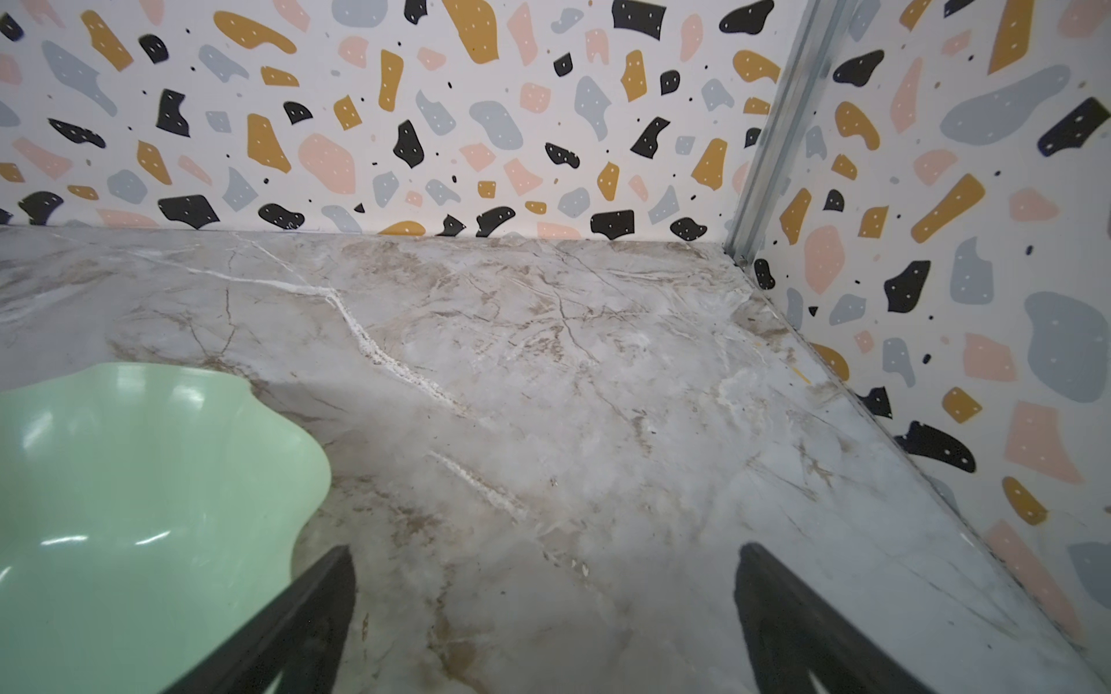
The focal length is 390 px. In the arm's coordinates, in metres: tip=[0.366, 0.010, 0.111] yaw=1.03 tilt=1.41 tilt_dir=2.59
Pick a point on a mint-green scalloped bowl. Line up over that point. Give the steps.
Mint-green scalloped bowl: pixel (164, 485)
Spot straight below the gripper: (527, 692)
Offset right in the image ≈ -0.166 m
Offset up in the image ≈ 0.060 m
Image right, in the arm's axes = (cos(yaw), sin(yaw)) = (cos(1.03), sin(1.03)) = (0.515, 0.857)
Image up, in the arm's axes = (-sin(yaw), cos(yaw)) = (-0.857, 0.515)
Move = offset right × image right + offset up × image up = -0.166 × (0.515, 0.857) + 0.060 × (-0.857, 0.515) = (-0.137, -0.111) m
New position = tip + move = (0.366, 0.010) + (-0.137, -0.111) = (0.229, -0.101) m
Length of the move = √((-0.137)² + (-0.111)²) = 0.176 m
Lined up before the move (within 0.02 m)? 0.176 ≥ 0.02, so no
